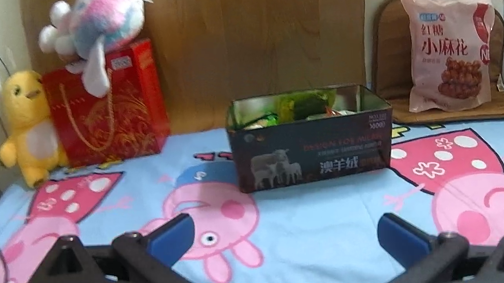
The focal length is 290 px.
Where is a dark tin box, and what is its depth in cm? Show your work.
Position in the image: (325, 148)
Edges: (231, 148), (391, 121)
Apparent size = √((391 − 231)² + (148 − 121)²) = 162 px
Actual size ≈ 20.0 cm
Depth = focal length × actual size ÷ apparent size = 290 × 20.0 ÷ 162 = 35.8 cm
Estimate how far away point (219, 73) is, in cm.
55.7
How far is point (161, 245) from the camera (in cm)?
10.4
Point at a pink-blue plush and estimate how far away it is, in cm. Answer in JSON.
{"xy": [105, 17], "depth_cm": 35.1}
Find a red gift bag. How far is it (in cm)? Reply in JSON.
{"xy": [122, 125], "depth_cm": 45.9}
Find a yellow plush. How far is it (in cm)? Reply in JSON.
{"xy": [46, 155], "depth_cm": 42.6}
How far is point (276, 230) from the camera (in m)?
0.302
